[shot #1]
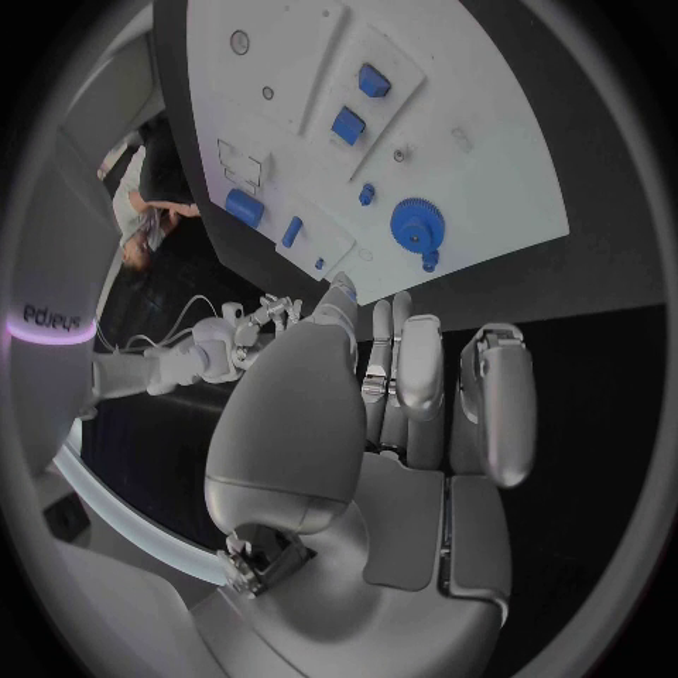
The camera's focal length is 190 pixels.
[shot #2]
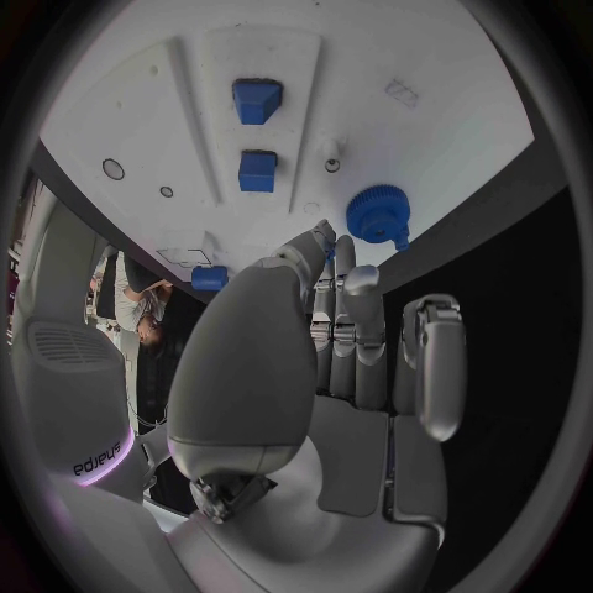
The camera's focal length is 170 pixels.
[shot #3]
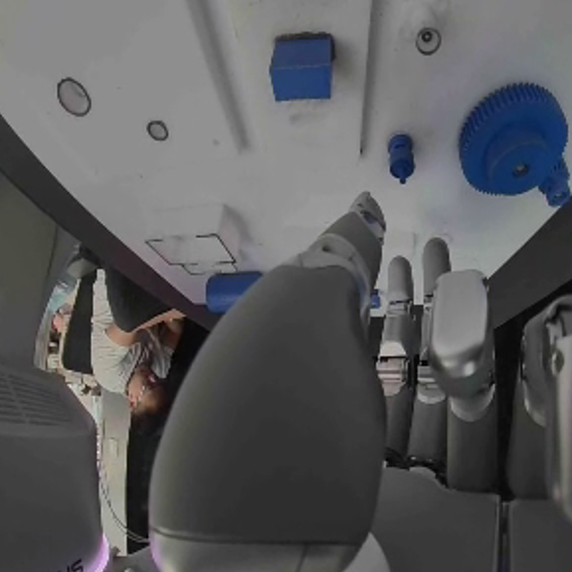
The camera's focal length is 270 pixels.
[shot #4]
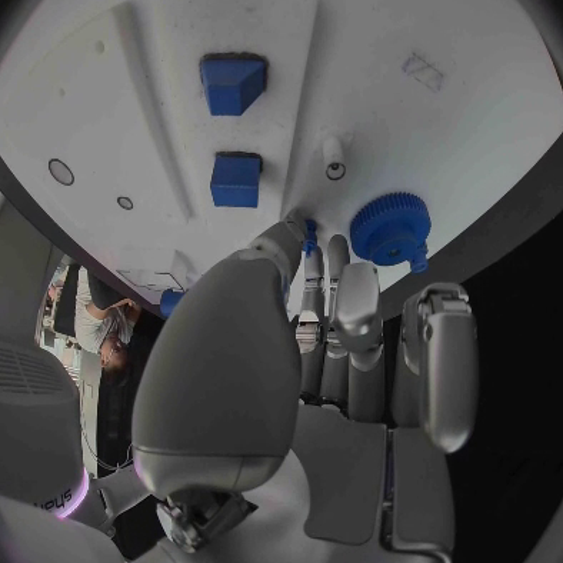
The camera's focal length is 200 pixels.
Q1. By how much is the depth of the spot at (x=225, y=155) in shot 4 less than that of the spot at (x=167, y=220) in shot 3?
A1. 11.7 cm

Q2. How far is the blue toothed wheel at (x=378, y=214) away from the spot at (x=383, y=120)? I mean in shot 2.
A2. 6.3 cm

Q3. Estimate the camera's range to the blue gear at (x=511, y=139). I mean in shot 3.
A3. 8.8 cm

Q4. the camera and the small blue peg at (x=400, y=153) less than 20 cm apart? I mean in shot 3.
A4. yes

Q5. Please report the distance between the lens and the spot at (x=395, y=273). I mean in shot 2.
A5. 28.9 cm

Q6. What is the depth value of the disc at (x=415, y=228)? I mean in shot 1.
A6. 17.5 cm

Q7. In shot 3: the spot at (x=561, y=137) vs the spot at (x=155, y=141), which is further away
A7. the spot at (x=155, y=141)

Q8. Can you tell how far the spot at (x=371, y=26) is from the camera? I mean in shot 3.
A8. 8.6 cm

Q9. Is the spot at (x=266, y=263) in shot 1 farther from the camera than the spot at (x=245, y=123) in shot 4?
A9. yes

